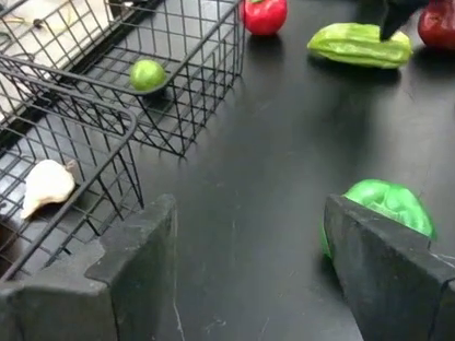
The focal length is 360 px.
Q: What would you say the width of the green pepper @ (346, 42) is?
A: Something like 50 millimeters.
Q: Find the depth of the green lime @ (147, 77).
A: The green lime @ (147, 77) sits about 453 millimeters away.
Q: Could you estimate how far the green pepper @ (346, 42) is from the camera?
A: 444 millimeters from the camera.
Q: The green pepper @ (346, 42), length end to end?
A: Estimated 122 millimeters.
